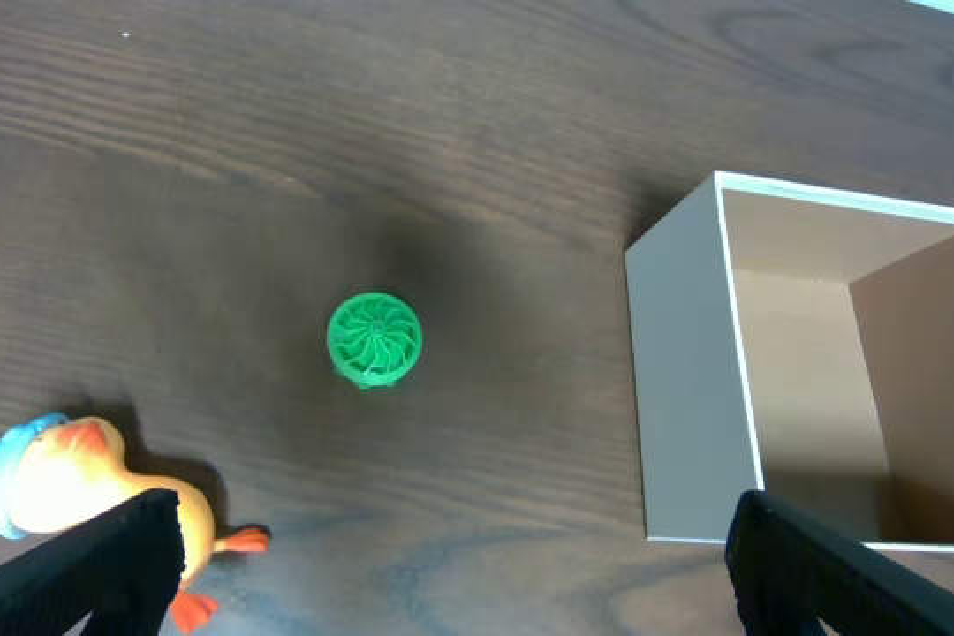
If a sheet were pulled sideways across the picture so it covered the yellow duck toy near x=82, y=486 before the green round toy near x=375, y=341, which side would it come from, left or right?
left

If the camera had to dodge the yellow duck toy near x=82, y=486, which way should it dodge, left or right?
right

